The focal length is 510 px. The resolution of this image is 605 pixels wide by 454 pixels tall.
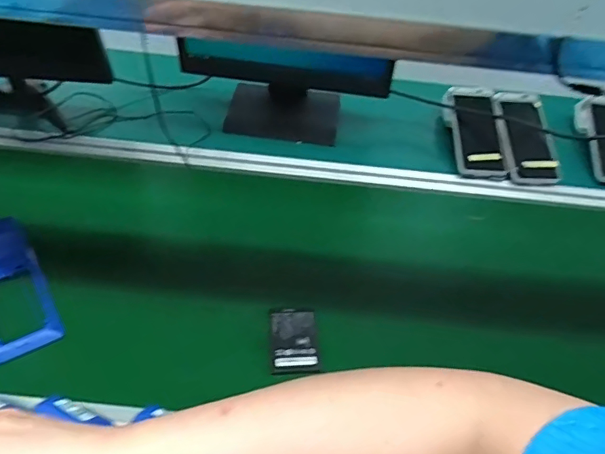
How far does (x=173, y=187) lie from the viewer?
895mm

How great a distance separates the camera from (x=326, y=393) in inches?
11.94

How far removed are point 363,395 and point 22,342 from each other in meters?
0.473

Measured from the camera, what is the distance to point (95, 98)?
90.8cm

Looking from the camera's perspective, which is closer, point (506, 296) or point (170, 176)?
point (506, 296)

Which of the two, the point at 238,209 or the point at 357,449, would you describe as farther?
the point at 238,209

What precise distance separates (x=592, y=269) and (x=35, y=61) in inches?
38.97

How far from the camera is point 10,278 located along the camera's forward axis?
656mm

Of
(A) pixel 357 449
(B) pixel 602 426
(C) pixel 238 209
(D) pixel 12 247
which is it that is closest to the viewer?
(B) pixel 602 426

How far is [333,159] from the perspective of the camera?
0.871 m

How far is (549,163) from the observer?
810 mm

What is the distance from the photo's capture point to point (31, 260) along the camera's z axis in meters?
0.671

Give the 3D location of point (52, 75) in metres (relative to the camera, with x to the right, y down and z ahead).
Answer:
(-0.401, -0.243, 0.837)

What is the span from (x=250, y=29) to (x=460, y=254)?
547 mm

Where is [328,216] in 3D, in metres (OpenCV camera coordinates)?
(0.043, -0.017, 0.863)

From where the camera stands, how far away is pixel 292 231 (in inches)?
34.75

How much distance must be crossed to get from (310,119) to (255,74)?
0.417 ft

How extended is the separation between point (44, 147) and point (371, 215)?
534 mm

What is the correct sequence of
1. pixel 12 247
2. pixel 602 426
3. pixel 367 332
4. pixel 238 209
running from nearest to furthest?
pixel 602 426
pixel 12 247
pixel 367 332
pixel 238 209

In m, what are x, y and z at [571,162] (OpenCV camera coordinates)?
(0.436, -0.104, 0.815)

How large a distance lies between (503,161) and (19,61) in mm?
786

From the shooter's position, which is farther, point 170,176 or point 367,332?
point 170,176

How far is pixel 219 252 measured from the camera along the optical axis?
0.795 metres
